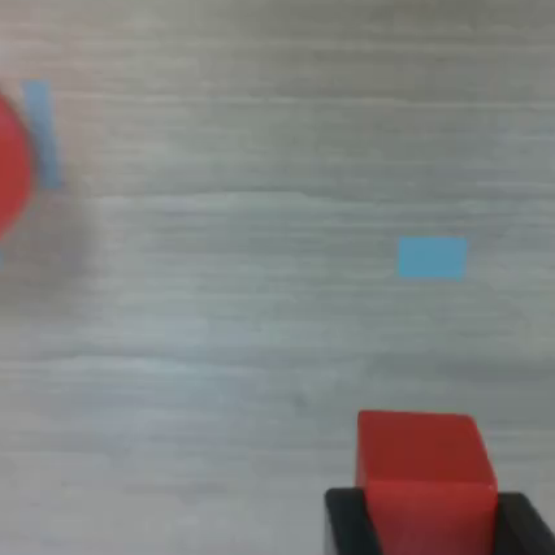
What translation vector, in meters, points from the camera to the small bluish fleck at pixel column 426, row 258? Axes: x forward, y right, z down.
=> (0.332, 0.066, -0.002)
